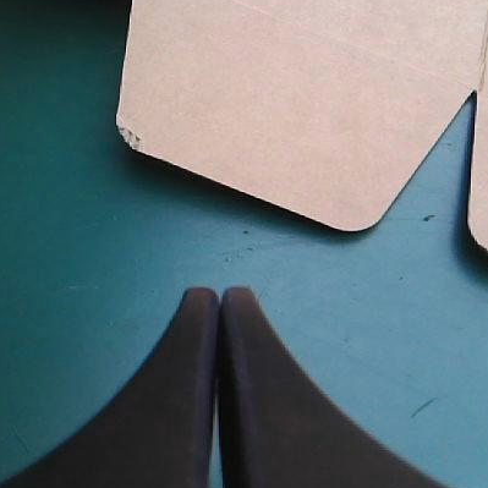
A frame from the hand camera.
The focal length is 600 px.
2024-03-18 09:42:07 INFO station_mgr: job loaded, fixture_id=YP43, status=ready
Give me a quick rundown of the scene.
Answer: A gripper with two dark fingers points up from the bottom of the frame over a blue-green surface. Flat brown pieces with rounded corners come in from the top and right edges. The surface has a few small dark marks on it.
Estimate how much forward motion is left before the fingertips come level with the point seen at (311, 91). Round it.
Answer: 7 inches
Q: lateral offset of the point seen at (311, 91) from the end effector's fingertips. Round it.
Answer: right by 2 inches
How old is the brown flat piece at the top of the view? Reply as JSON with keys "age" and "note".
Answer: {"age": null, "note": "can't tell from a photo"}
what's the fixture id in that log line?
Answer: The fixture id is YP43.
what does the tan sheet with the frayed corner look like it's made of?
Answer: Cardboard, by the look of it.
